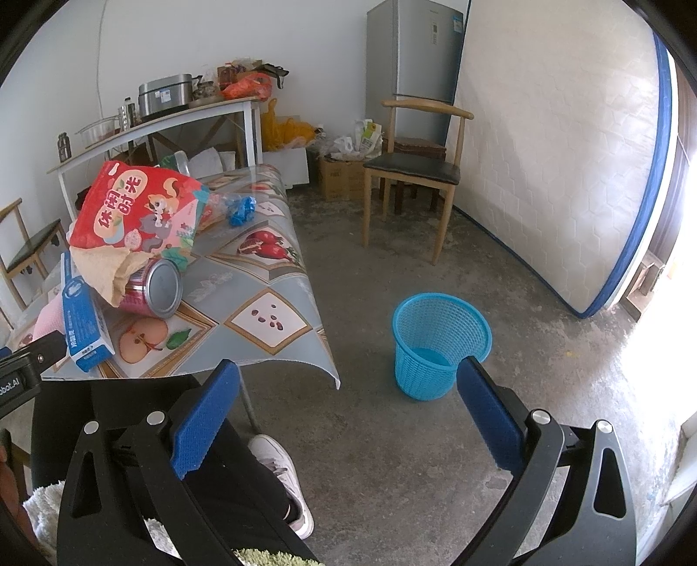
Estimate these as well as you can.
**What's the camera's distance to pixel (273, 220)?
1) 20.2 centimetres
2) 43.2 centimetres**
2

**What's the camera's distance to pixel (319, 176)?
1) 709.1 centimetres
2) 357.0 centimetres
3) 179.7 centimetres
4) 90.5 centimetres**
3

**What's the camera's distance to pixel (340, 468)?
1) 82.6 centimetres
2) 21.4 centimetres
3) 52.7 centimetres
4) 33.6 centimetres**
3

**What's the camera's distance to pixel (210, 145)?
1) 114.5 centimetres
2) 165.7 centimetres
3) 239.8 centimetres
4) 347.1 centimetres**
2

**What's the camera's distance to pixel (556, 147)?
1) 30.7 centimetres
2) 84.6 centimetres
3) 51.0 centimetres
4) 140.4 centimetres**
2

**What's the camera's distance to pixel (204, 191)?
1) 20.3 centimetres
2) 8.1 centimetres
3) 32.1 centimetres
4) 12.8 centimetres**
3

